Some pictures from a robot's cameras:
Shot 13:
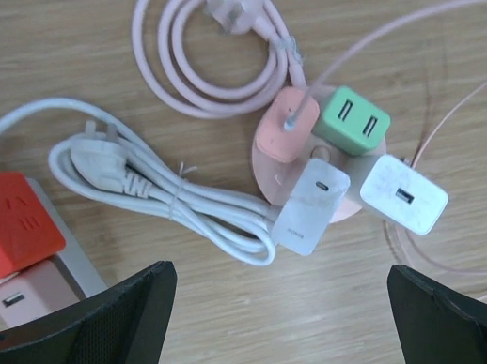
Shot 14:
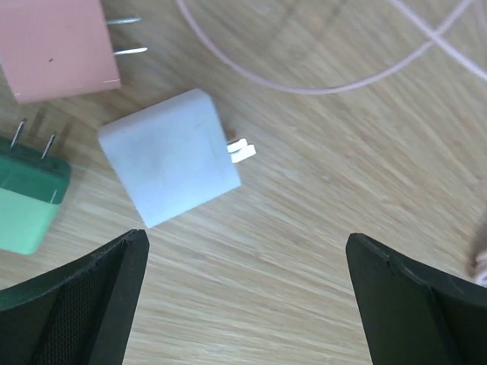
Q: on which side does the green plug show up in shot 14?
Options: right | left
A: left
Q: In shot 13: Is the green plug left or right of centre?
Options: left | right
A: right
